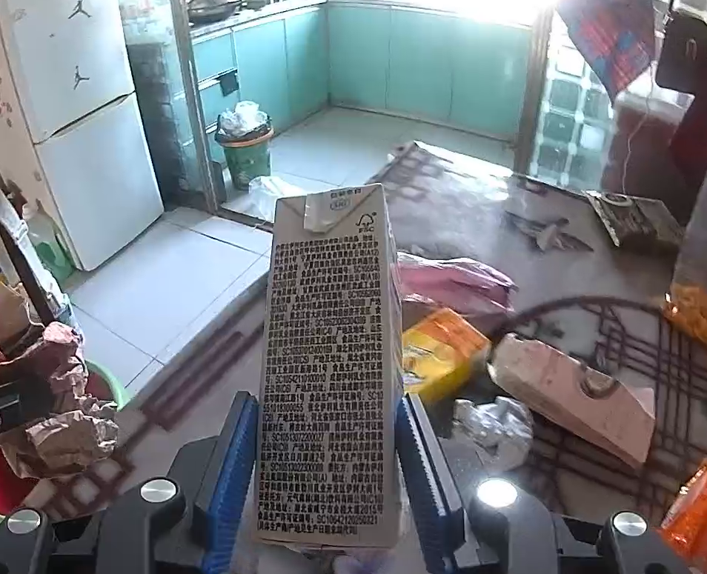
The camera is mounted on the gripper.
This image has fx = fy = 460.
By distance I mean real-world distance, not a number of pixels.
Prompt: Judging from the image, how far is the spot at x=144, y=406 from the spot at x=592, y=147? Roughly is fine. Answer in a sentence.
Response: The distance from the spot at x=144, y=406 to the spot at x=592, y=147 is 1.18 m.

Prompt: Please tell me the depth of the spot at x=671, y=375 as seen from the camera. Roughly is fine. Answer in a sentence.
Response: The spot at x=671, y=375 appears at a camera distance of 0.39 m.

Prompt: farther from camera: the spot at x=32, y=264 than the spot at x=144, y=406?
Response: yep

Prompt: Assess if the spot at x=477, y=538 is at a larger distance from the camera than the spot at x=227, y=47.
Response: nope

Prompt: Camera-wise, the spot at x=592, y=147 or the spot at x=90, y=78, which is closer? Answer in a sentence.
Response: Checking the spot at x=592, y=147 against the spot at x=90, y=78, the one with less depth is the spot at x=592, y=147.

